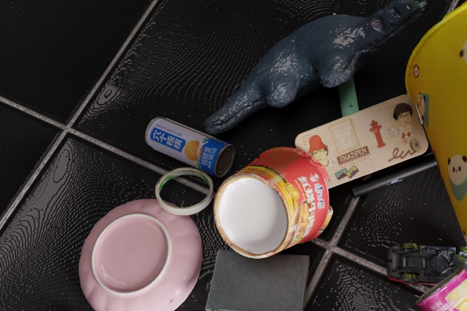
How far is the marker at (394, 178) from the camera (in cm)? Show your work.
Opposite edges: (351, 194), (434, 159)
True size across the view ~ 12.7 cm
Apparent size = sqrt((434 - 351)**2 + (194 - 159)**2) = 90 px
Focal length ~ 520 px
Distance = focal length * true size / apparent size = 520 * 12.7 / 90 = 73.4 cm
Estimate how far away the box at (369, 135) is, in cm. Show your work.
Opposite edges: (296, 148), (413, 103)
True size across the view ~ 17.5 cm
Apparent size = sqrt((413 - 296)**2 + (148 - 103)**2) = 125 px
Distance = focal length * true size / apparent size = 520 * 17.5 / 125 = 72.8 cm
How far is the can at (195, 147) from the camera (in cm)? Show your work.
Opposite edges: (146, 127), (231, 164)
True size across the view ~ 14.2 cm
Apparent size = sqrt((231 - 146)**2 + (164 - 127)**2) = 93 px
Distance = focal length * true size / apparent size = 520 * 14.2 / 93 = 79.4 cm
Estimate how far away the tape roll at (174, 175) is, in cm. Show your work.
Opposite edges: (154, 191), (213, 191)
True size across the view ~ 8.8 cm
Apparent size = 213 - 154 = 59 px
Distance = focal length * true size / apparent size = 520 * 8.8 / 59 = 77.6 cm
